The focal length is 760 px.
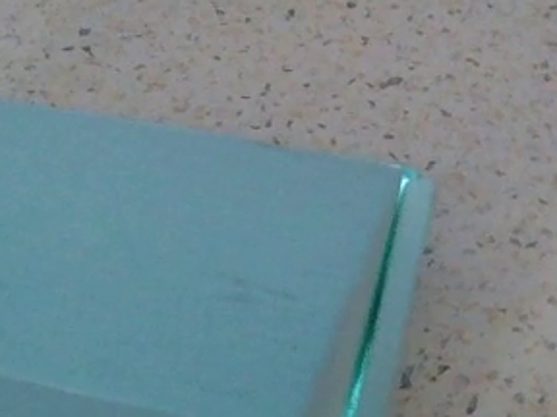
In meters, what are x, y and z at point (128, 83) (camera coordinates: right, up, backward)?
(-0.049, 0.040, -0.248)

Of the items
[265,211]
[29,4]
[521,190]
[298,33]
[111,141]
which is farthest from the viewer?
[29,4]

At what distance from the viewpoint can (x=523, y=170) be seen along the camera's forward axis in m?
0.21

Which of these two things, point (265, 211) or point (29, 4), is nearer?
point (265, 211)

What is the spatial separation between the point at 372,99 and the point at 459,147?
0.103ft

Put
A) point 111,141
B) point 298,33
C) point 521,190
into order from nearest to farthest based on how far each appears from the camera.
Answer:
point 111,141 < point 521,190 < point 298,33

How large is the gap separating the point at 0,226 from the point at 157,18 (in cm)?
15.9

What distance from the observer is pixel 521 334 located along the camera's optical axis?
182 millimetres

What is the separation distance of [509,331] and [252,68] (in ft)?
0.38

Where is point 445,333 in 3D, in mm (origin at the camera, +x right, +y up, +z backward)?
(41, -31, -185)

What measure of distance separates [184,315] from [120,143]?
0.09 m

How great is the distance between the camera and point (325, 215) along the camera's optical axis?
149 millimetres

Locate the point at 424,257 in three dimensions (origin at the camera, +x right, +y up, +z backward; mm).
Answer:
(38, -13, -197)

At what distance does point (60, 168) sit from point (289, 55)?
0.362ft

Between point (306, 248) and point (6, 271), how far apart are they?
0.05 m

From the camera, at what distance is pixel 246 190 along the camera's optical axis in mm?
158

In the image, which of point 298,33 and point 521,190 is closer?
point 521,190

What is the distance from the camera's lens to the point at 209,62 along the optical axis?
24.9 centimetres

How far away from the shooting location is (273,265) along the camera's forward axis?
0.12 metres

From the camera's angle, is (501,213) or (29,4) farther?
(29,4)

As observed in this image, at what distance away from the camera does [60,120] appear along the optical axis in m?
0.20

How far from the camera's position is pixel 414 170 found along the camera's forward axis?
211 mm

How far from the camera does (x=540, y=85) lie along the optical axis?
8.93 inches
